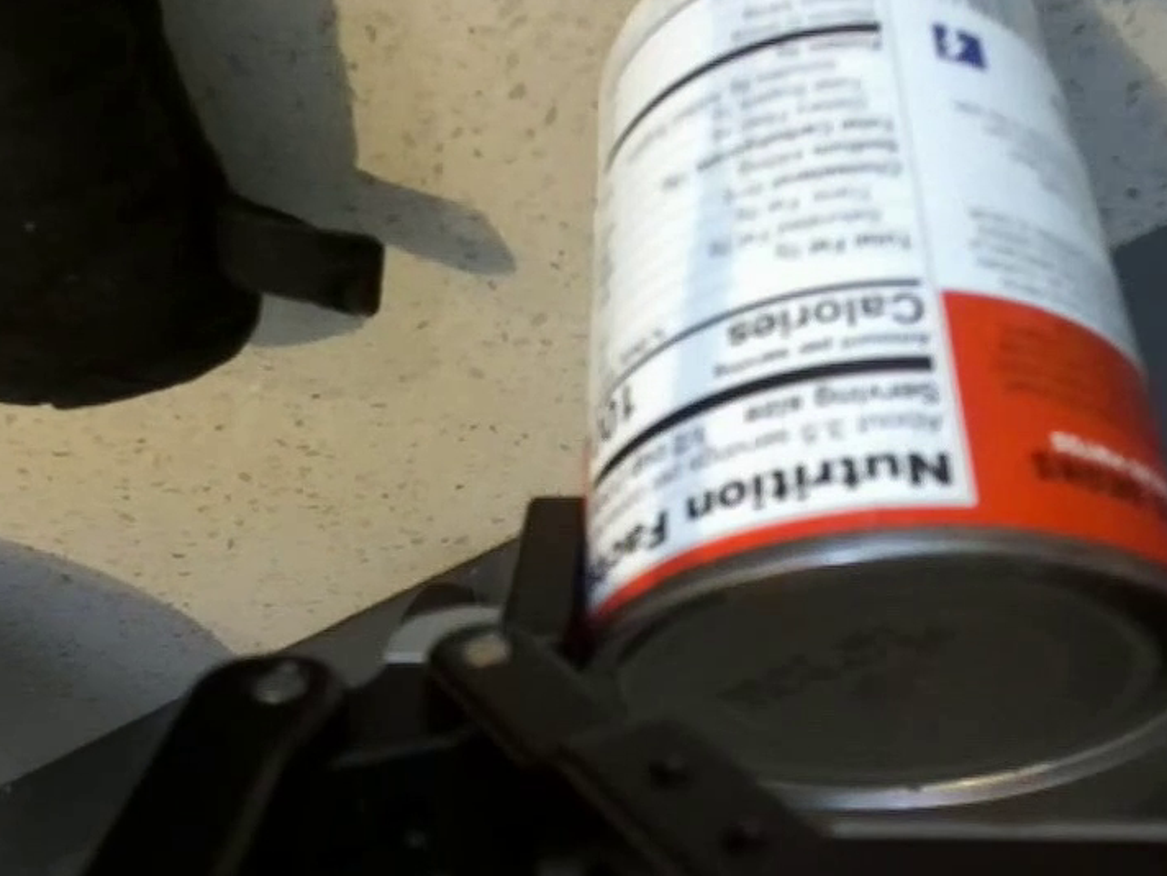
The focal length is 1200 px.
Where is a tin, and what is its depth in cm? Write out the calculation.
Position in the image: (787, 237)
Endpoints: (593, 446), (1119, 290)
Size in the image = √((1119 - 593)² + (446 - 290)²) = 549 px
Real size ≈ 6.7 cm
Distance = focal length × real size / size in the image = 1200 × 6.7 / 549 = 14.6 cm
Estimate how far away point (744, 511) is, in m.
0.123
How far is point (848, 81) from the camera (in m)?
0.152
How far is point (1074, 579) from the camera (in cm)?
11.9
